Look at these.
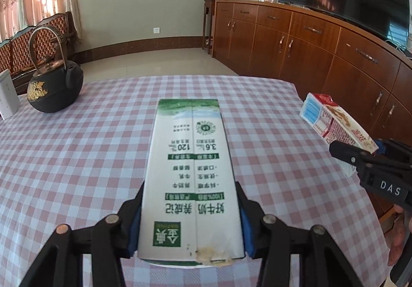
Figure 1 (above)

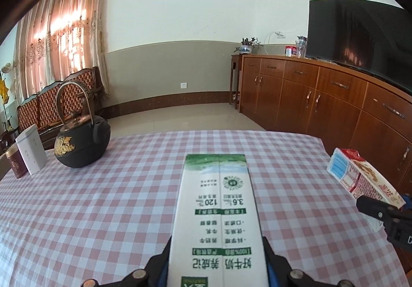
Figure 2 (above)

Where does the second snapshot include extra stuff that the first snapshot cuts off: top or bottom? Top
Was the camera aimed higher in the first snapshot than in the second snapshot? No
